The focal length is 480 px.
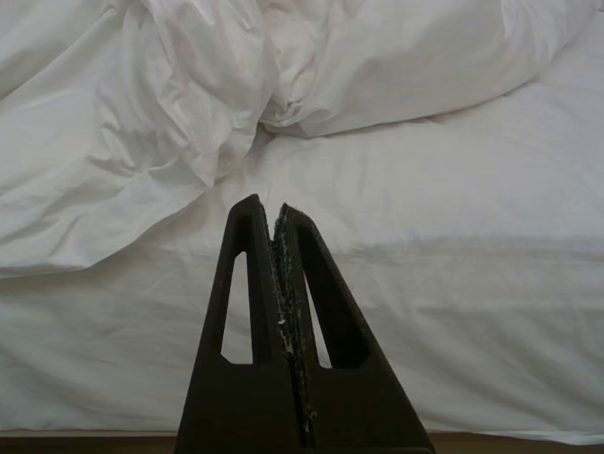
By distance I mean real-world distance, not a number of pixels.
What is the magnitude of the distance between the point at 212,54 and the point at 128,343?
249mm

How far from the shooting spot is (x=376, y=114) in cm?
44.9

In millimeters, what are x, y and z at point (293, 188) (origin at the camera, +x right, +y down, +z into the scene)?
(-9, -31, 407)

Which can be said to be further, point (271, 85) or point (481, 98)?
point (481, 98)

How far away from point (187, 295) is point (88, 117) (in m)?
0.165

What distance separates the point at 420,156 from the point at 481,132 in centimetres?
8.4

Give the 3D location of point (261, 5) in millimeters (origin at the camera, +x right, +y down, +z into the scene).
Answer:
(-36, -187, 414)

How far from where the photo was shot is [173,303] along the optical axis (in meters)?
0.387

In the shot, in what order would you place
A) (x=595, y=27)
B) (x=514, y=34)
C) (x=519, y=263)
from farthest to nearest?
(x=595, y=27)
(x=514, y=34)
(x=519, y=263)

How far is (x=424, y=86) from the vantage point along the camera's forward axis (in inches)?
18.15

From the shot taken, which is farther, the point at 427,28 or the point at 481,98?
the point at 481,98

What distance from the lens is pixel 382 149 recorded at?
17.64 inches

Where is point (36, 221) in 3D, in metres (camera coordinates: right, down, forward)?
(-0.197, -0.005, 0.335)

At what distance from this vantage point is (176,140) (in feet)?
1.074

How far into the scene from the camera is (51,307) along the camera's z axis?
37.9 cm

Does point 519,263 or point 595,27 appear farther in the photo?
point 595,27

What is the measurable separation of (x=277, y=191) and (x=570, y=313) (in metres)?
0.260

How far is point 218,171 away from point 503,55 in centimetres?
31.4

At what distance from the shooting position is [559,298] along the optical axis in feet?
1.375

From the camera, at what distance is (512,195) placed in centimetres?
42.3

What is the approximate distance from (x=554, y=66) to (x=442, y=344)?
428 millimetres

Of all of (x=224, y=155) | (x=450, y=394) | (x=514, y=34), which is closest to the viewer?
(x=224, y=155)

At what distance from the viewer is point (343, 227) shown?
39.0 cm
